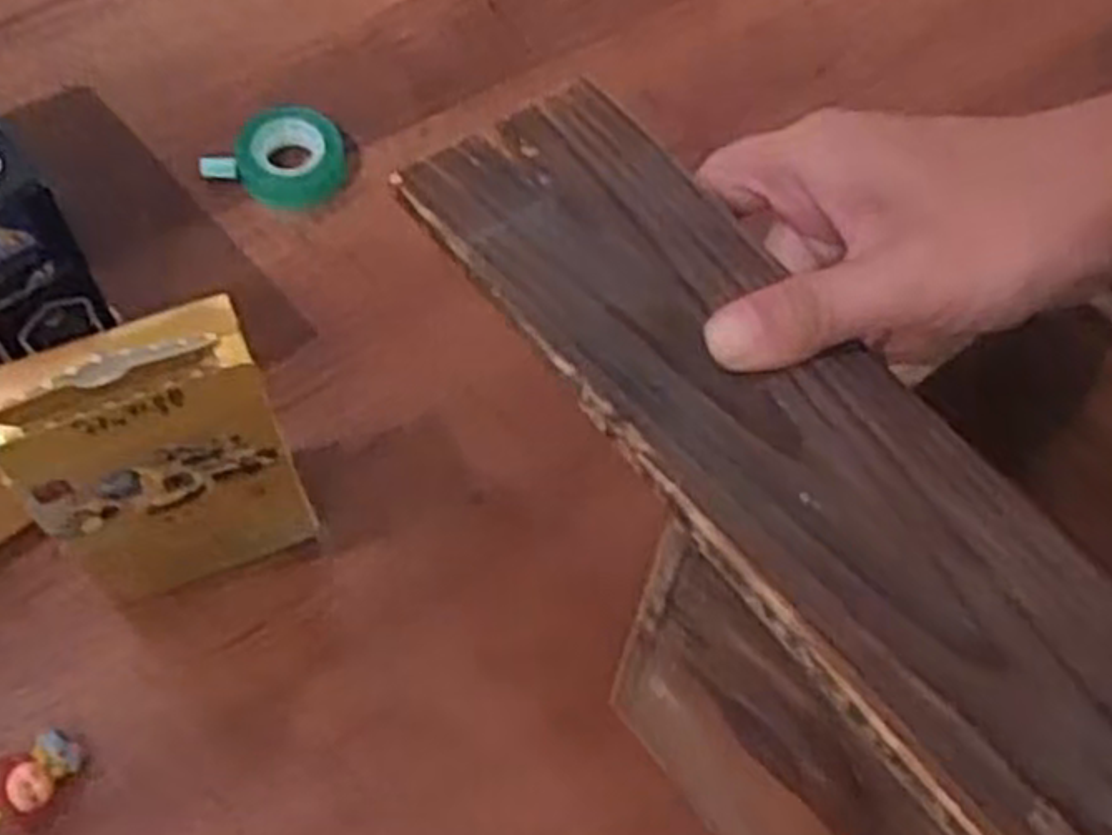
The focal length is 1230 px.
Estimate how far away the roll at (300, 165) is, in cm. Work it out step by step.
Endpoints: (232, 158), (353, 158)
Real span ~ 6.1 cm
Apparent span = 353 - 232 = 121 px
Distance from the camera = focal length * real span / apparent span = 1230 * 6.1 / 121 = 62.0 cm
